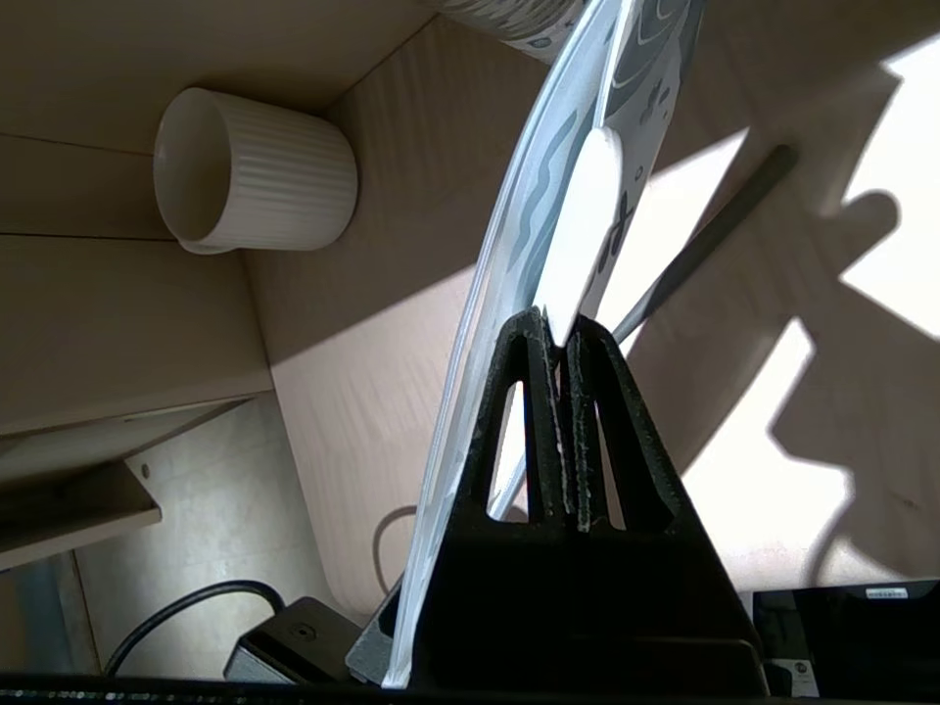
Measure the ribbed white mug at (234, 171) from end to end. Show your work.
Physical span ≈ 13.8 cm
Opposite edges: (153, 171), (356, 171)
Apparent span = 356 − 153 = 203 px
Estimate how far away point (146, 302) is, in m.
0.480
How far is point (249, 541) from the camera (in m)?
1.759
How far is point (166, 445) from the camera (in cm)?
201.4
